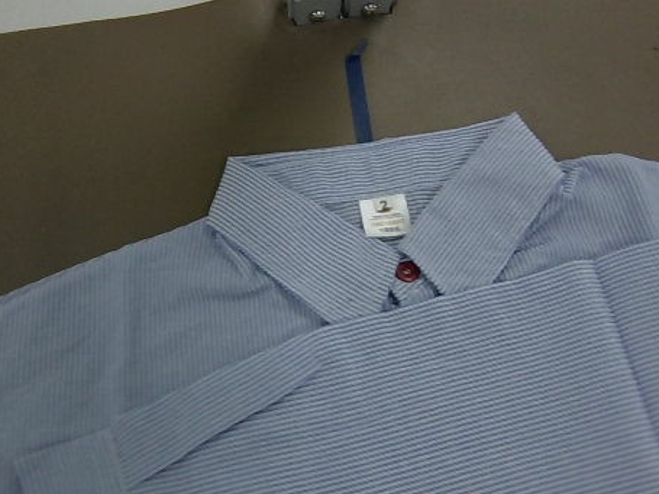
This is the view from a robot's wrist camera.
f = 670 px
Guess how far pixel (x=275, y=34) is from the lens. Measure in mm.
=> Approximately 418 mm.
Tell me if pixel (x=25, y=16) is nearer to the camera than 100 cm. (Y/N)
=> Y.
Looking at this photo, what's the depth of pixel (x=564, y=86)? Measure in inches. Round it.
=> Roughly 16 in.
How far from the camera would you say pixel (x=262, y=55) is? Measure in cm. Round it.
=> That's 41 cm.
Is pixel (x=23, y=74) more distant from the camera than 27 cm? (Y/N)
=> Y.
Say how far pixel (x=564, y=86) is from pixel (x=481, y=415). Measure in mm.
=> Somewhere around 205 mm.
